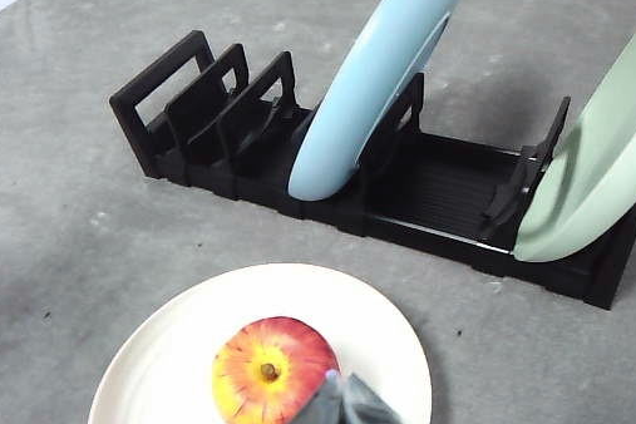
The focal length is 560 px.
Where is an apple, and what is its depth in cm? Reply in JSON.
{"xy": [270, 369], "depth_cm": 29.6}
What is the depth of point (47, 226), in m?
0.483
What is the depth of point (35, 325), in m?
0.416
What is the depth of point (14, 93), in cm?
63.3
